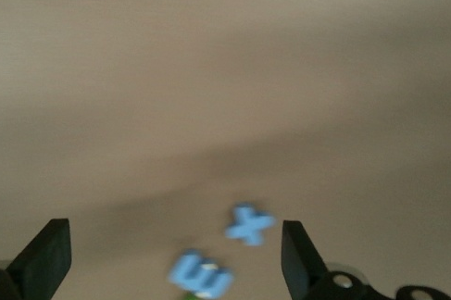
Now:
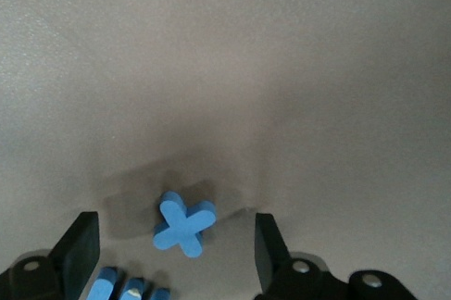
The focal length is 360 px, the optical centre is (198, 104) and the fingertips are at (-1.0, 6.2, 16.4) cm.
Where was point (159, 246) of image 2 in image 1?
[232, 236]
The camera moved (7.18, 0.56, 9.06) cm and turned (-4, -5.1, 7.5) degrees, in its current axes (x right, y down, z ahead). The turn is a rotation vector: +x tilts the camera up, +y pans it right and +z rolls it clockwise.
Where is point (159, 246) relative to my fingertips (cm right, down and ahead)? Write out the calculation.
Match in image 1: (232, 236)
Lens distortion: small
Without the rotation = (232, 236) rotated by (4, 5.1, -7.5) degrees = (279, 202)
Parallax in x = 279 - 159 = 120 px
Pixels from centre = 279 - 198 = 81 px
Depth = (focal length * move right - pixels from centre * move ahead) / parallax = (360 * 7.18 - 81 * 9.06) / 120 = (2584.8 - 733.86) / 120 = 1850.94 / 120 = 15.4 cm
Right of the camera = (x - centre x) * depth / focal length = (159 - 198) * 15.4 / 360 = -1.7 cm
Down from the camera = (y - centre y) * depth / focal length = (246 - 104) * 15.4 / 360 = 6.1 cm
From the fingertips = (right, down, depth) - fingertips = (-1.7, 6.1, 15.4) - (-1.0, 6.2, 16.4) = (-0.7, -0.1, -1.0) cm
Between the fingers? yes
